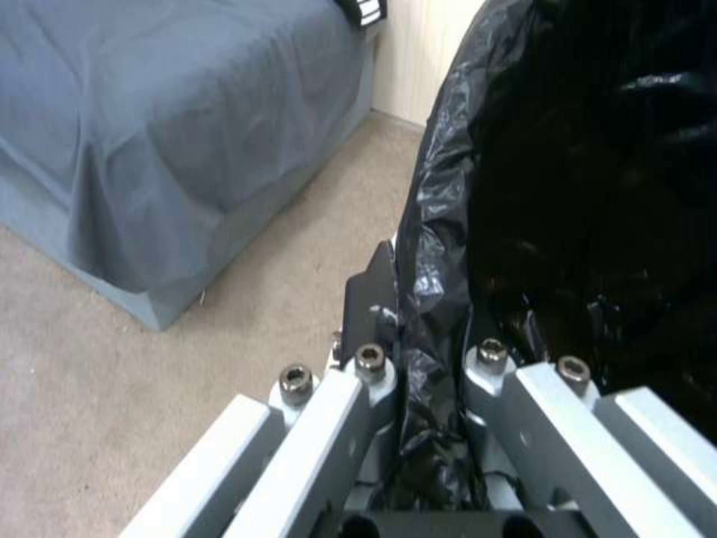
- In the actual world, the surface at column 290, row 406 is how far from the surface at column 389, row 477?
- Approximately 1.2 inches.
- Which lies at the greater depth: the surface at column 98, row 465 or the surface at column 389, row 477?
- The surface at column 98, row 465.
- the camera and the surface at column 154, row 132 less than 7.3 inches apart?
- Nope.
